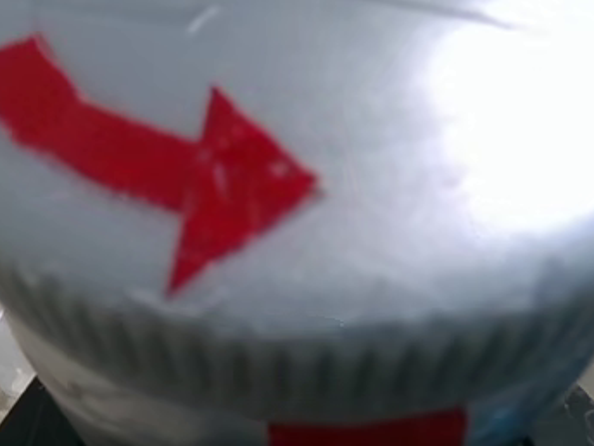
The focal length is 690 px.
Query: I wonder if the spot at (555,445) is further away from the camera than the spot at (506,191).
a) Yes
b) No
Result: a)
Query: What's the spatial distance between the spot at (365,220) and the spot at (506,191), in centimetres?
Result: 0.9 centimetres
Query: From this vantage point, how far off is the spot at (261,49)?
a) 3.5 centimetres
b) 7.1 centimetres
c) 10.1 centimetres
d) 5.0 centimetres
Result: d)
